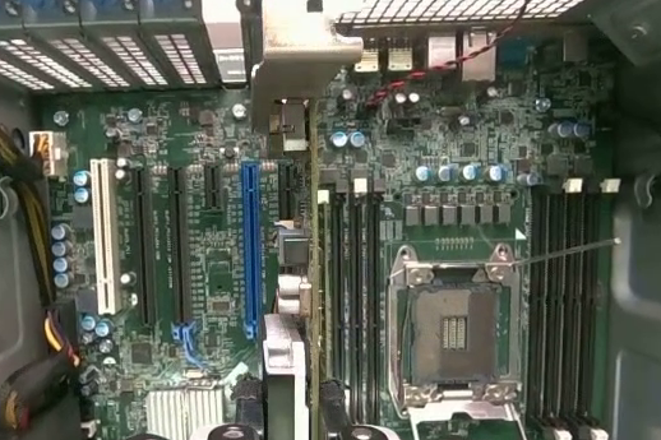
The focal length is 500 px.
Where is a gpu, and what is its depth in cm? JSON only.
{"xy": [286, 403], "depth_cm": 13.2}
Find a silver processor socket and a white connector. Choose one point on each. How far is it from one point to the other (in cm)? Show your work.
Silver processor socket: pixel (454, 333), depth ~ 29.0 cm
White connector: pixel (102, 237), depth ~ 27.6 cm
Difference across the image ~ 20.7 cm
Depth difference = 29.0 - 27.6 = 1.4 cm
Straight-line distance = sqrt(difference across the image**2 + depth difference**2) = sqrt(20.7**2 + 1.4**2) = 20.7 cm
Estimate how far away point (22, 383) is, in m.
0.228
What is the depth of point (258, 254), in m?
0.282
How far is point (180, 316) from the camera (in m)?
0.286
